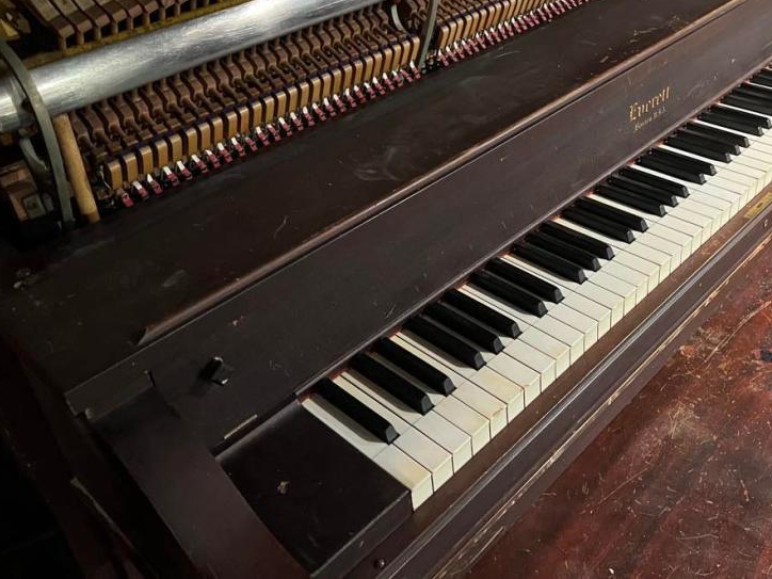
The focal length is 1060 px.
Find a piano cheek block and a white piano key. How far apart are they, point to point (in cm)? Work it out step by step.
Piano cheek block: at (317, 491), depth ≈ 95.5 cm
White piano key: at (406, 473), depth ≈ 98.5 cm
Gap in the image plane ≈ 7.9 cm
Depth gap = 98.5 - 95.5 = 3.0 cm
Total distance = √(gap in the image plane² + depth gap²) = √(7.9² + 3.0²) = 8.5 cm
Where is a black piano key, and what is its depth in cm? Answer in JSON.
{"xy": [391, 383], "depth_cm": 105.7}
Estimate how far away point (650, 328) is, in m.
1.218
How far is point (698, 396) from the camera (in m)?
1.456
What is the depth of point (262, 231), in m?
1.016
